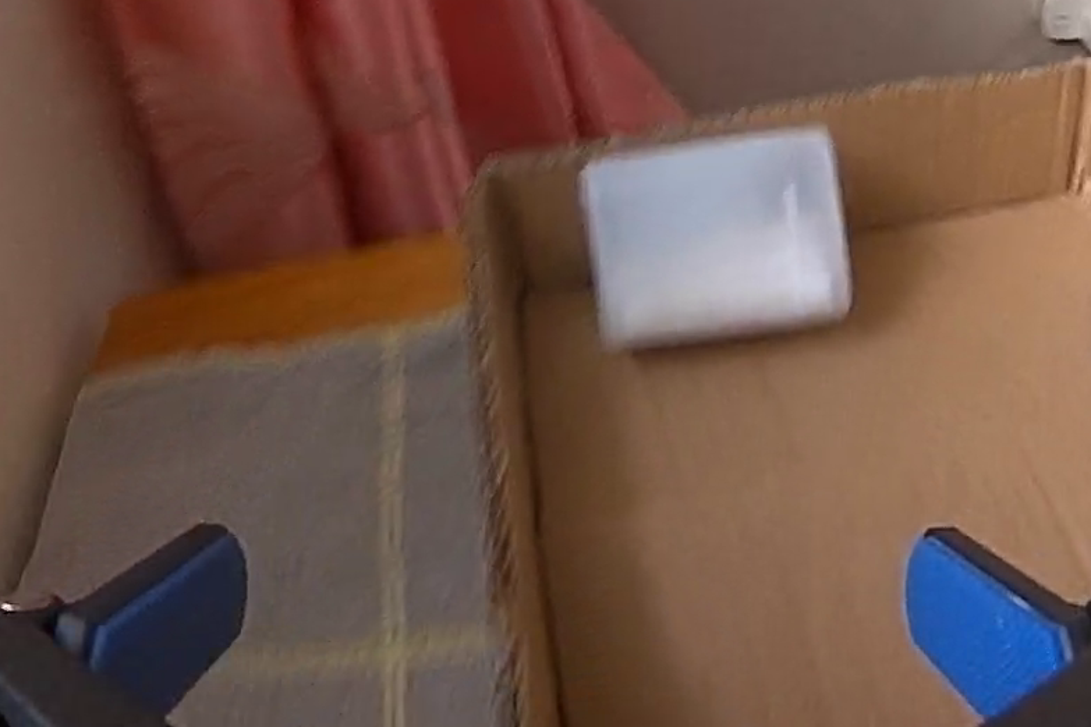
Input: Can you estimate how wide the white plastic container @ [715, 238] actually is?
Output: roughly 84 mm
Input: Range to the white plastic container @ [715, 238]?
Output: Roughly 328 mm.
